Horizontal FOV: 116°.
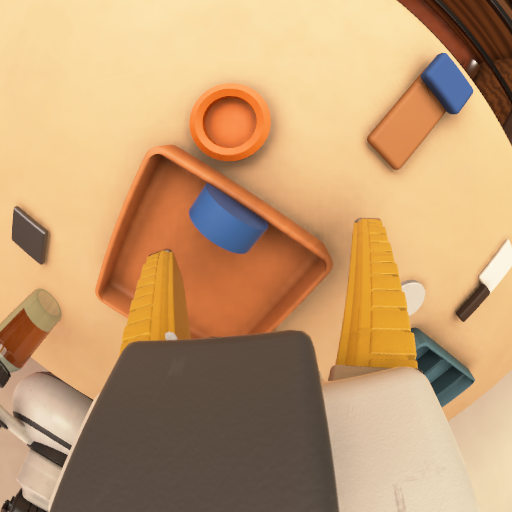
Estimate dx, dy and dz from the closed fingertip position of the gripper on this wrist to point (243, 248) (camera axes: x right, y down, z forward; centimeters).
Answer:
(-1.3, -0.1, -1.8)

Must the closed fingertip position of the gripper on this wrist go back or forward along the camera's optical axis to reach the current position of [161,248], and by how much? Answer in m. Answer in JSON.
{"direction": "forward", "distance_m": 0.029}

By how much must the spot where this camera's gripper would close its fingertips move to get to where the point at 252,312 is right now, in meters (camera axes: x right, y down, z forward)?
(-0.008, 0.054, 0.055)

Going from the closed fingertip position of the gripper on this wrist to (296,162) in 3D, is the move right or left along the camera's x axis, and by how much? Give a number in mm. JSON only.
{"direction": "right", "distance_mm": 24}

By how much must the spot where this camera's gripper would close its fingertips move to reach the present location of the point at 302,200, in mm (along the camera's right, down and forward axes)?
(29, -38, 13)

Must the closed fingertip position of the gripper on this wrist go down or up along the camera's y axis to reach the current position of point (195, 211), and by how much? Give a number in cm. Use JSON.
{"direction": "up", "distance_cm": 2.3}

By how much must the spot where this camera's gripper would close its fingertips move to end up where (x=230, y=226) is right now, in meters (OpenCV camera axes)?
(-0.019, -0.013, -0.031)

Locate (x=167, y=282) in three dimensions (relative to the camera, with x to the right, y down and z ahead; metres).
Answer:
(-0.046, 0.014, 0.126)

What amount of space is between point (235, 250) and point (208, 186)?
4.2cm

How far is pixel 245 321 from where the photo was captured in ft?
0.754

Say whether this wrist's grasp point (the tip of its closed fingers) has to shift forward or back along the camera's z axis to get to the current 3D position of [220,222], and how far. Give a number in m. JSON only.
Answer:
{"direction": "back", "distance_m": 0.032}

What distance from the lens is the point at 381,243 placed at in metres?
0.115

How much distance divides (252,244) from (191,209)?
4.4 cm

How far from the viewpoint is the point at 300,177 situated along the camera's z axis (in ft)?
0.572

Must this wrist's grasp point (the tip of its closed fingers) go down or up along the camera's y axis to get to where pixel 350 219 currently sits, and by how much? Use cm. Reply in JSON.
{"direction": "up", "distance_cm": 2.5}

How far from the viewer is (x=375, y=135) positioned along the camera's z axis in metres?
0.148

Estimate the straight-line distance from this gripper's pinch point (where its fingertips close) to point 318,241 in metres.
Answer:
0.045

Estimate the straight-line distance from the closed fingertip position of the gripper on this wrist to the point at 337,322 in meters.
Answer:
0.121

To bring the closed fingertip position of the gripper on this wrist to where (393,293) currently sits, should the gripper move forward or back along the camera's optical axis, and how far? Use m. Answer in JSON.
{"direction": "back", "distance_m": 0.088}

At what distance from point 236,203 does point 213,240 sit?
31 millimetres
